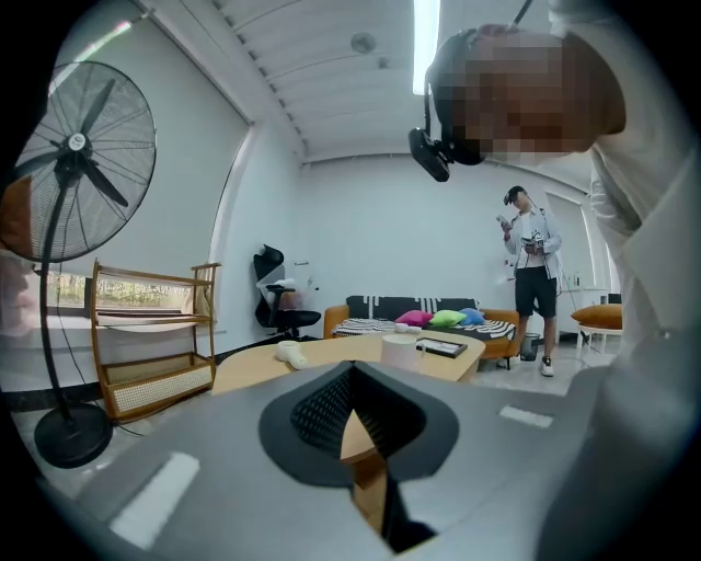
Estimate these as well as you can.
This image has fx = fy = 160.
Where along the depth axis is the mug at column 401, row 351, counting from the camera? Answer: 1.2 feet
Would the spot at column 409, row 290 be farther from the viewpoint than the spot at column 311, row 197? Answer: no
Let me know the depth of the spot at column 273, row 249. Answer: 5.6 feet
